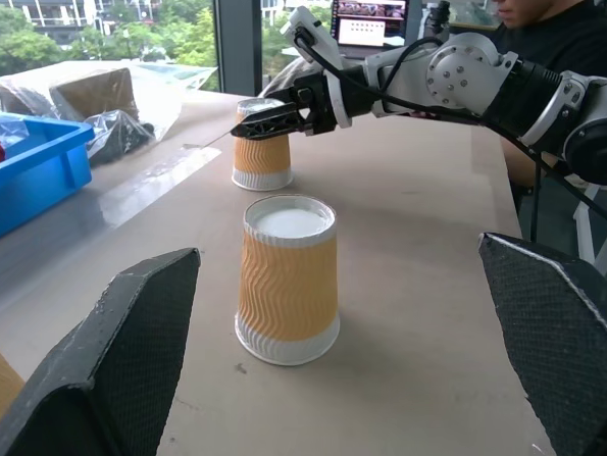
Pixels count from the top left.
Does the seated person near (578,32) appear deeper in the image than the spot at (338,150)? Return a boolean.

true

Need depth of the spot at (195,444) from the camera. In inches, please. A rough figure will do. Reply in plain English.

Seen from the camera, the spot at (195,444) lies at a depth of 8 in.

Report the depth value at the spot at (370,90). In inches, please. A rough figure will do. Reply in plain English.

Relative to the camera, the spot at (370,90) sits at a depth of 15 in.

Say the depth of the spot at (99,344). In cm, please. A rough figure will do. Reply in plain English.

The z-distance from the camera to the spot at (99,344) is 6 cm.

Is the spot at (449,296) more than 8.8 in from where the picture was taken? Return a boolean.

true

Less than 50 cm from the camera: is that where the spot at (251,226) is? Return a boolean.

true

